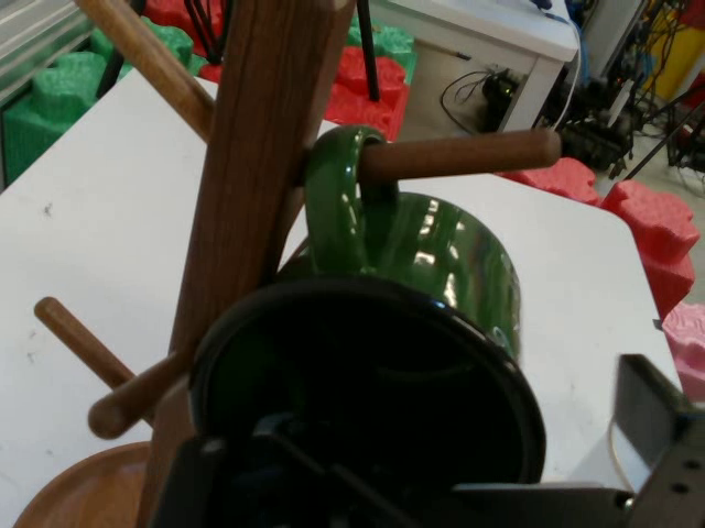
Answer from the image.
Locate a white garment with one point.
not in this picture
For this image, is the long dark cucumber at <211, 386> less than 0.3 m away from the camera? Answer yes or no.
not visible
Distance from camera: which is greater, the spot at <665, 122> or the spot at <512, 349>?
the spot at <665, 122>
